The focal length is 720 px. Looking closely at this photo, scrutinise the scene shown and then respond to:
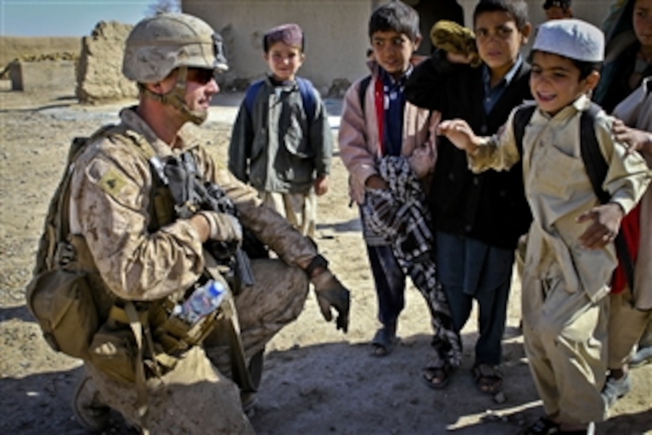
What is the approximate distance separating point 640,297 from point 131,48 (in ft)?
7.69

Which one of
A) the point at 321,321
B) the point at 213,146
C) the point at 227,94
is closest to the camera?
the point at 321,321

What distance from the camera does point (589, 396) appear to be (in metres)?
2.88

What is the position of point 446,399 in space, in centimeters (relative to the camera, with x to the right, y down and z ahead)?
(59, 89, 353)

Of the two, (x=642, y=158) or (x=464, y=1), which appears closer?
(x=642, y=158)

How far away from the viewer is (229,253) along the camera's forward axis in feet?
9.92

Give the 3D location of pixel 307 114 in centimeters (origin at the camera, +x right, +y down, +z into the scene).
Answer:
(-13, -69, 482)

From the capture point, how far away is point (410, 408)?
3.47 meters

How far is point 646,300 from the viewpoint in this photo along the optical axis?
301 cm

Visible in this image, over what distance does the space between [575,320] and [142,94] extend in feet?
6.51

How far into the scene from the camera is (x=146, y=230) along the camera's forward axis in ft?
9.11

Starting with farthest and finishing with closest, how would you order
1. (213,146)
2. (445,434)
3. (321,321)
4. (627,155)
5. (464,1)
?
1. (464,1)
2. (213,146)
3. (321,321)
4. (445,434)
5. (627,155)

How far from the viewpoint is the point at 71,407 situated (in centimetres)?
350

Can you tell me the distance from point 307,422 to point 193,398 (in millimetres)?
720

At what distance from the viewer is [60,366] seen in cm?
397

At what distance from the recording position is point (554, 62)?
8.99 ft

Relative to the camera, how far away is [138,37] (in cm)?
297

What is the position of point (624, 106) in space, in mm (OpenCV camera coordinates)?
(1259, -467, 3053)

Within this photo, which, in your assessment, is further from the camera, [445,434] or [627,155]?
[445,434]

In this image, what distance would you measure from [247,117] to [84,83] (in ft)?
34.4

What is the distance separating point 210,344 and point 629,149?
77.8 inches

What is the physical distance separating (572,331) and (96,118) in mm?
11109
